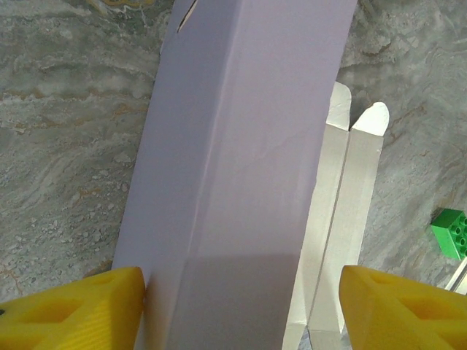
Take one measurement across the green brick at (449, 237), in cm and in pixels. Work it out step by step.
Actual size ≈ 5.6 cm
Endpoints: (449, 209), (449, 257)
Apparent size = 257 - 209 = 48 px
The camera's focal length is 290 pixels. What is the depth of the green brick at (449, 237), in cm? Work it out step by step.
Distance from the camera = focal length * actual size / apparent size = 290 * 5.6 / 48 = 33.8 cm
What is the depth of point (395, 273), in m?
0.31
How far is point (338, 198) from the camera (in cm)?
27.3
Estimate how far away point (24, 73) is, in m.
0.18
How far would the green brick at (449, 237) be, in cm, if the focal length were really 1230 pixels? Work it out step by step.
Distance from the camera = focal length * actual size / apparent size = 1230 * 5.6 / 48 = 143.5 cm
